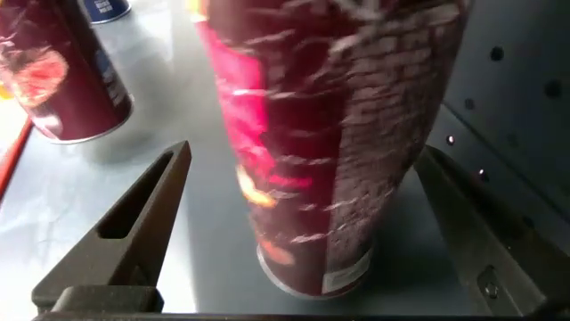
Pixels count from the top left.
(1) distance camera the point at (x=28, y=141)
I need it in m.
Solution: 0.257
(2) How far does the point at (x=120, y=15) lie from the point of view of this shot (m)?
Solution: 0.403
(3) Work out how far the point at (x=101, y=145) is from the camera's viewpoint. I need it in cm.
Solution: 24.4
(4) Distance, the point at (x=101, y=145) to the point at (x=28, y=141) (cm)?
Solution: 7.6
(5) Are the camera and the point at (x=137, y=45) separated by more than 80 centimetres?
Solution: no
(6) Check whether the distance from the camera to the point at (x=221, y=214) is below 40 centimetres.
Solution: yes
